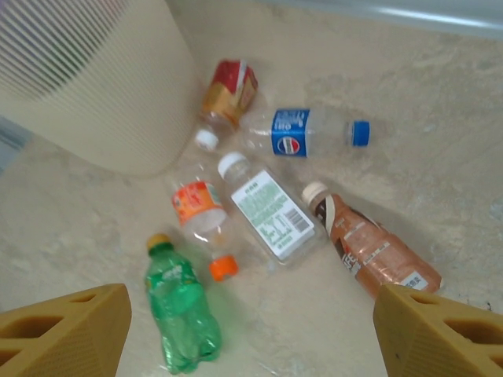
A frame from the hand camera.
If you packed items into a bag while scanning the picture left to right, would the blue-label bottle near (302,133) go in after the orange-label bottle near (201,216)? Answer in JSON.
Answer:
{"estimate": "yes"}
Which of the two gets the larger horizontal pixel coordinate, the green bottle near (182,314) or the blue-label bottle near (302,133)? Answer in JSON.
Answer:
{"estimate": "the blue-label bottle"}
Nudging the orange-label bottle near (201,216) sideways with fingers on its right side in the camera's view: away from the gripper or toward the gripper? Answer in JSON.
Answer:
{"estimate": "away from the gripper"}
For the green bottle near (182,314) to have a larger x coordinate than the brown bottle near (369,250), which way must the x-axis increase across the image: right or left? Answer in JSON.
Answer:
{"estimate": "left"}
